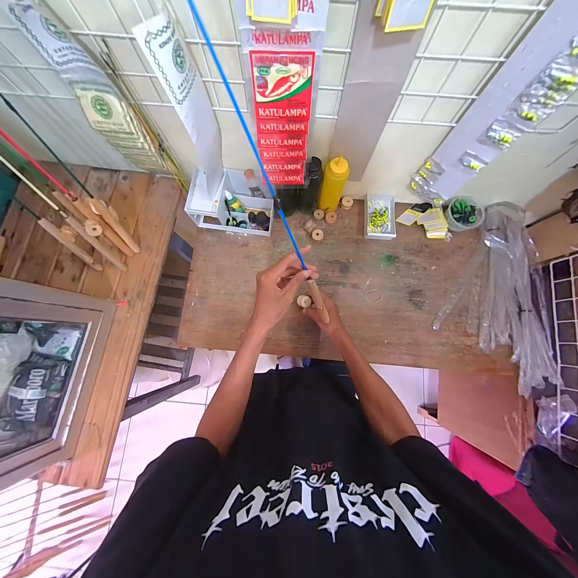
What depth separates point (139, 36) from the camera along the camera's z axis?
31.2 cm

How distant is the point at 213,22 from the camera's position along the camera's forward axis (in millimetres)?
365

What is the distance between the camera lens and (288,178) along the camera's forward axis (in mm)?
580

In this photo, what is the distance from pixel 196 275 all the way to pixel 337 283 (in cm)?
41.4

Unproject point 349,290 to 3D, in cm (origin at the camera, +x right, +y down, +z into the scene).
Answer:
(17.6, 0.4, 71.0)

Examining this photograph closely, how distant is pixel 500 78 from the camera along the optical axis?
387mm

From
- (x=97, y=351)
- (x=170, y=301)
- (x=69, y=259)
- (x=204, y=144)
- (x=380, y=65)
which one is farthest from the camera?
(x=170, y=301)

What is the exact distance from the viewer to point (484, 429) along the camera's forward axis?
87.1 centimetres

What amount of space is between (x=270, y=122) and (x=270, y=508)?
569 mm

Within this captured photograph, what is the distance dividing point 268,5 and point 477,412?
4.109 ft

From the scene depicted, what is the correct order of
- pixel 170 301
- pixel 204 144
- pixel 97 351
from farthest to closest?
1. pixel 170 301
2. pixel 97 351
3. pixel 204 144

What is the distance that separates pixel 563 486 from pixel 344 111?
0.922 metres

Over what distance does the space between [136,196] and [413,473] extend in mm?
838

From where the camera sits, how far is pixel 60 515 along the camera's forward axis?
1.105 meters

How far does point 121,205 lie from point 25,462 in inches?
23.54

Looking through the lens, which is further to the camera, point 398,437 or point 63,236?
point 63,236

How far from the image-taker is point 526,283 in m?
0.642

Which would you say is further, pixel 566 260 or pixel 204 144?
pixel 566 260

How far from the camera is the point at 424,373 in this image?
1325 mm

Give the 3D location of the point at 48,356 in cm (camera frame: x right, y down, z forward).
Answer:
(-55.3, 15.5, 56.1)

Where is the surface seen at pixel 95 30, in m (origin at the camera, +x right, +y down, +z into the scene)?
(-0.308, -0.413, 0.389)

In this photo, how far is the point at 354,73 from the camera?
0.393 metres
